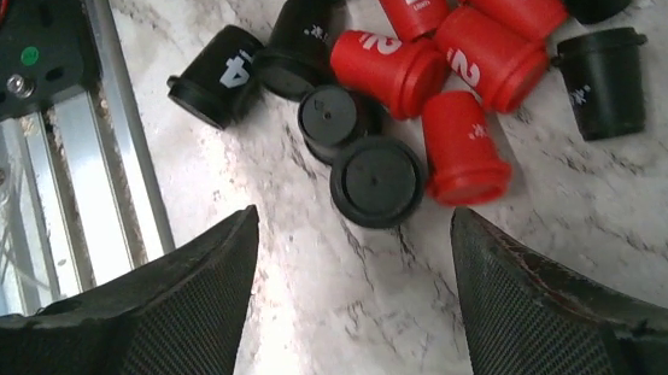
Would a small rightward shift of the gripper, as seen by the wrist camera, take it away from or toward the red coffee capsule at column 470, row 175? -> toward
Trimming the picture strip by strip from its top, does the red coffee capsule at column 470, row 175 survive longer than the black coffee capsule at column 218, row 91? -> yes
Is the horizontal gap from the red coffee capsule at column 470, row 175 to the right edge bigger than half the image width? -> no
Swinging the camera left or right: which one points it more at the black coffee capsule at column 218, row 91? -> left
